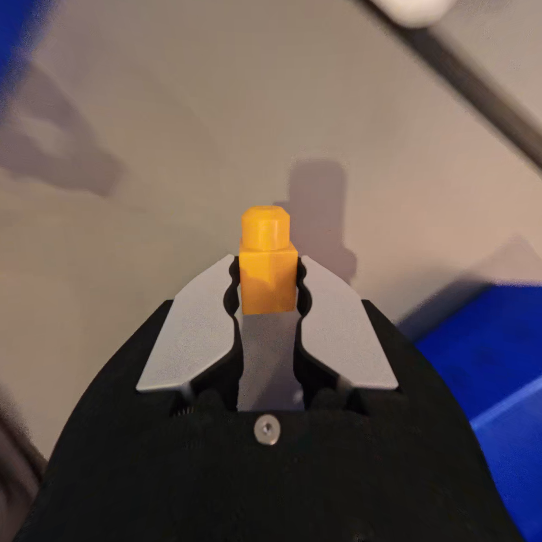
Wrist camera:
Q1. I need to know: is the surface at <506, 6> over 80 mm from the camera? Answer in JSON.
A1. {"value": true}

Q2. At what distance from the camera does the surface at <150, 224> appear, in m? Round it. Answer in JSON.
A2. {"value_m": 0.24}

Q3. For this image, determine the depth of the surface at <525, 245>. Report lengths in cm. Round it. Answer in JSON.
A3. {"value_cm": 19}

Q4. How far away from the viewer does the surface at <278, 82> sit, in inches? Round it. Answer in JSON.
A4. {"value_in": 8}

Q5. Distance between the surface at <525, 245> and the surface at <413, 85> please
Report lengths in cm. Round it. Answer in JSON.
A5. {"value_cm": 16}

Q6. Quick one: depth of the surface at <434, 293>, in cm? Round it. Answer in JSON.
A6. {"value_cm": 20}

